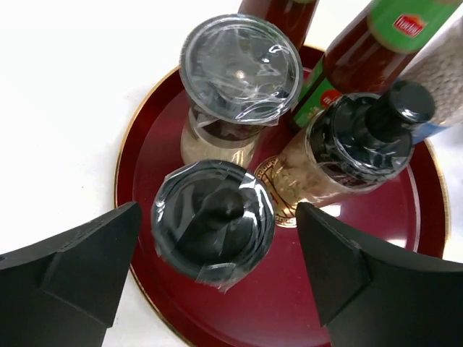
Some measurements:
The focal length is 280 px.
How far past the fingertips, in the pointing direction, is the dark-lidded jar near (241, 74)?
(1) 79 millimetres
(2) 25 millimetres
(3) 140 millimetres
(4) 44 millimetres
(4)
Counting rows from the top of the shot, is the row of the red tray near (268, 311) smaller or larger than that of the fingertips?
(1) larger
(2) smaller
(1)
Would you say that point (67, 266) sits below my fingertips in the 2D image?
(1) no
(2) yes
(2)
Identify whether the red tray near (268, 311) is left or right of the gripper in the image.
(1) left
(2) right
(2)
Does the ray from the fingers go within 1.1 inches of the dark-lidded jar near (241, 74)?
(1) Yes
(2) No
(2)
